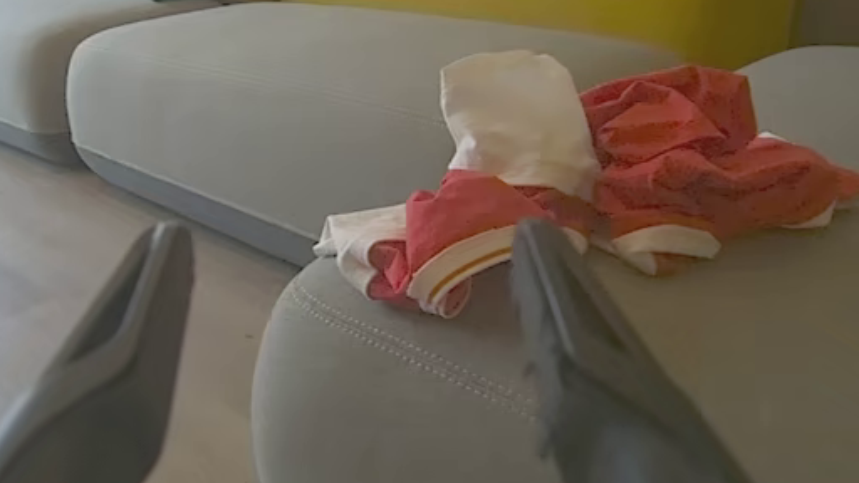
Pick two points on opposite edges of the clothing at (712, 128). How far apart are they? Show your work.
Real size ~ 12.4 cm
Edge pixels: (694, 66), (744, 233)
Size in pixels = sqrt((744 - 694)**2 + (233 - 66)**2) = 174 px
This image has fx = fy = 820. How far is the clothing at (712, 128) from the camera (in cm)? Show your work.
Depth = focal length * real size / size in pixels = 820 * 12.4 / 174 = 58.4 cm
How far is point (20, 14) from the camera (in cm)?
175.7
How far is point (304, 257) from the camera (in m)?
1.224
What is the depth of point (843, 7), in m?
1.317
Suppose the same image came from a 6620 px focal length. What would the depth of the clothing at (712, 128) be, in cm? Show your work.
Depth = focal length * real size / size in pixels = 6620 * 12.4 / 174 = 471.8 cm
